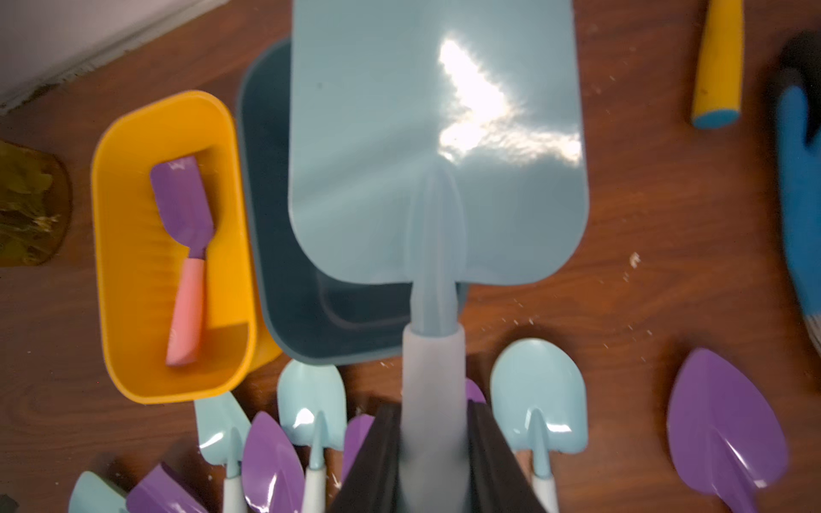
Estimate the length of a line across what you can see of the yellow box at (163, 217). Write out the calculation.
Physical size ≈ 25.2 cm
Edge pixels: (141, 108), (201, 397)
Size in pixels = √((201 − 141)² + (397 − 108)²) = 295 px
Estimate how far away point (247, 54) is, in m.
0.333
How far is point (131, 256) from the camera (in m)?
0.296
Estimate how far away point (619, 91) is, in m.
0.242
